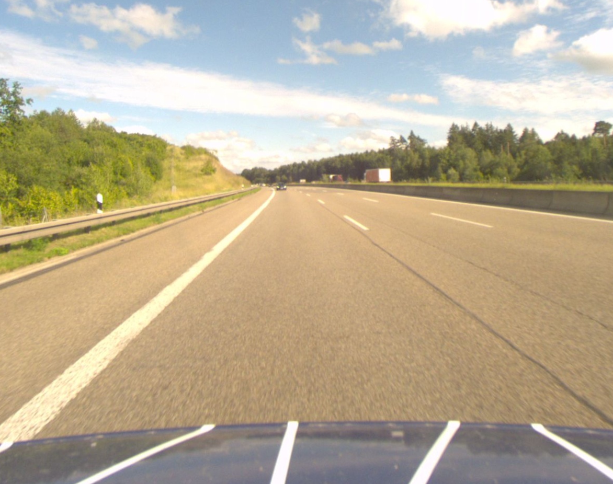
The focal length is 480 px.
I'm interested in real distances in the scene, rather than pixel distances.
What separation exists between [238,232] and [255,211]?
969cm

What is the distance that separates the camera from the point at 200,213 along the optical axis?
2577 cm

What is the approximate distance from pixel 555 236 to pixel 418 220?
20.0 feet

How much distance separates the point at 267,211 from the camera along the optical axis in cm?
2518

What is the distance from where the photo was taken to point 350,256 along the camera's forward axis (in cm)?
1036

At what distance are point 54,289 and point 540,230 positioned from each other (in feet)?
40.4

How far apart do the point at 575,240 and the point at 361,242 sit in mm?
5106

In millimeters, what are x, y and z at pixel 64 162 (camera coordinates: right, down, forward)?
(-35546, -11717, 67682)

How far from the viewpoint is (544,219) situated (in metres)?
17.1

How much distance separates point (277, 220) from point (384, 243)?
8.00 metres

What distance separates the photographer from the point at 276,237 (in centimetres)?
1425

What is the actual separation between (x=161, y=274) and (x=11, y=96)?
41005mm

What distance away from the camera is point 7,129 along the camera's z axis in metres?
36.3

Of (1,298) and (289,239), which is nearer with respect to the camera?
(1,298)

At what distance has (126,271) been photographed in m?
9.29

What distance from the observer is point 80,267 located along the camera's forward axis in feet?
32.6

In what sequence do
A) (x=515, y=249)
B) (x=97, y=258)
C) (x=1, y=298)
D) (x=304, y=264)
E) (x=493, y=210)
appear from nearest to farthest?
(x=1, y=298)
(x=304, y=264)
(x=515, y=249)
(x=97, y=258)
(x=493, y=210)

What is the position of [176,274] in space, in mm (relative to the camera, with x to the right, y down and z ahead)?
(-2408, 570, 8813)

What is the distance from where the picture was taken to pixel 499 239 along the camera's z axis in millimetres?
12221

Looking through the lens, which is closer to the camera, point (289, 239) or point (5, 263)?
point (5, 263)

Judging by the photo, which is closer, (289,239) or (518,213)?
(289,239)

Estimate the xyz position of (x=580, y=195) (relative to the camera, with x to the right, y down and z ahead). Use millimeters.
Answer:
(10203, -1797, 17977)

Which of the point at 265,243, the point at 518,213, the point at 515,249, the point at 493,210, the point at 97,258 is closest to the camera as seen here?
the point at 515,249
